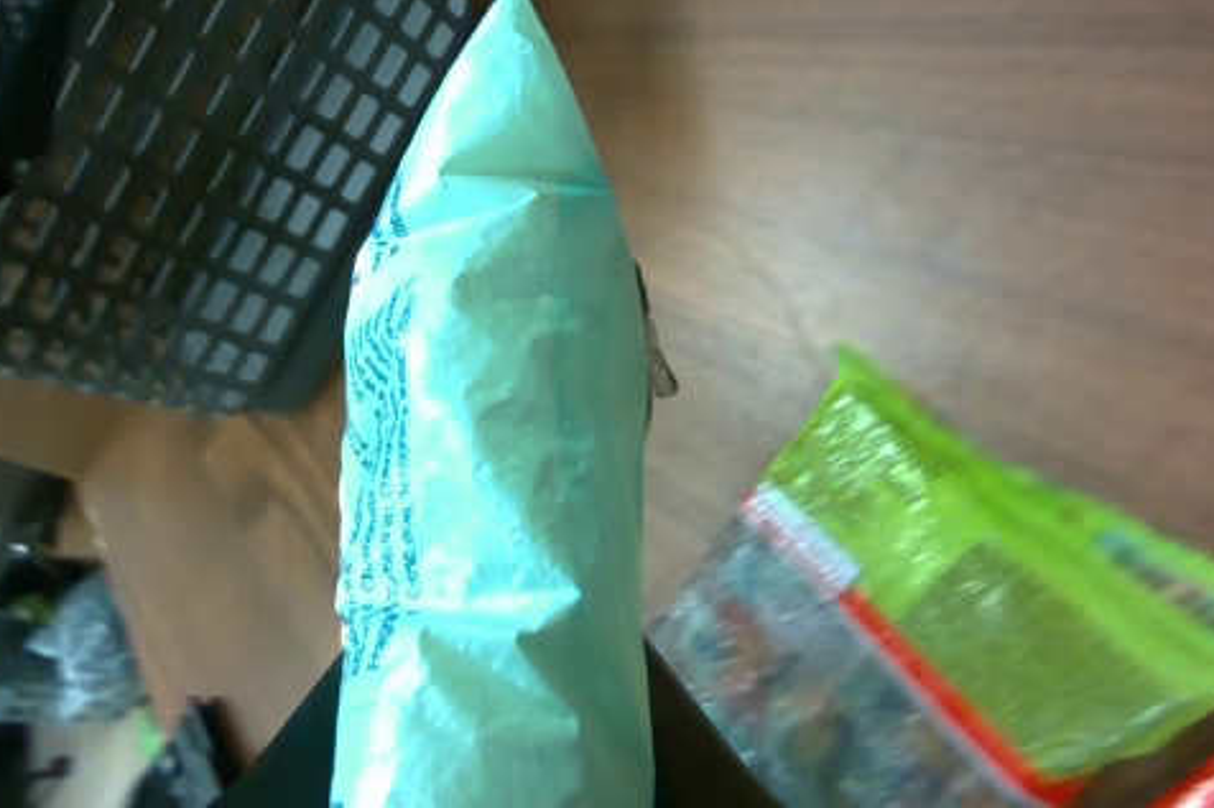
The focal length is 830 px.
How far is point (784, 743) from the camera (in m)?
0.27
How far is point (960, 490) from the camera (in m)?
0.26
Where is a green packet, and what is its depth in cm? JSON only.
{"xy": [1082, 625], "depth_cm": 22.5}
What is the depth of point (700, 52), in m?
0.44
